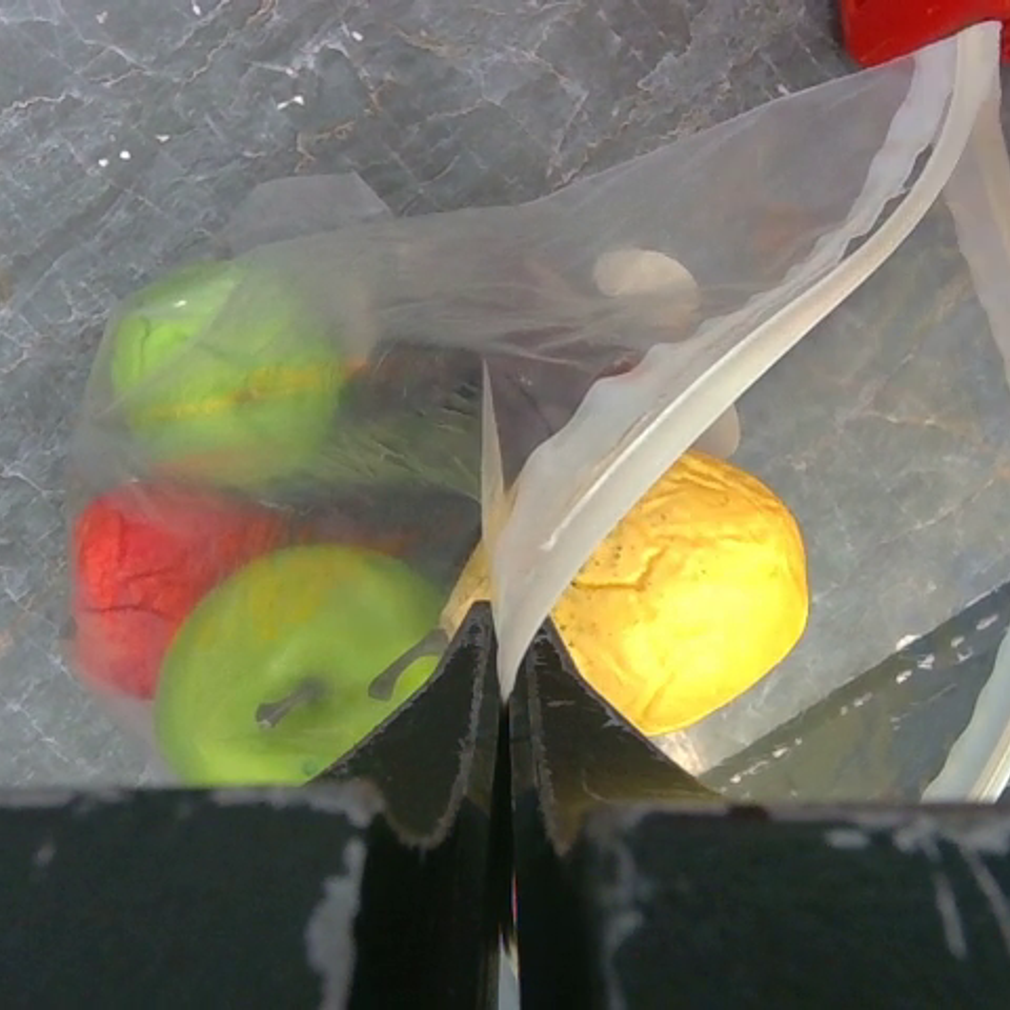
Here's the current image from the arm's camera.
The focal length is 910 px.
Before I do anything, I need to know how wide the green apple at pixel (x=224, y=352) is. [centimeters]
About 7.0 cm, judging by the image.
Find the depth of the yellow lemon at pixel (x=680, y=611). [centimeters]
I'd estimate 19.1 cm.
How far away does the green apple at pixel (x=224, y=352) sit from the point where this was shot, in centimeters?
I'd say 29.2 cm.
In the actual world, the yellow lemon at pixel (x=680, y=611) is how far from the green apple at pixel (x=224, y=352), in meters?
I'd say 0.179 m.
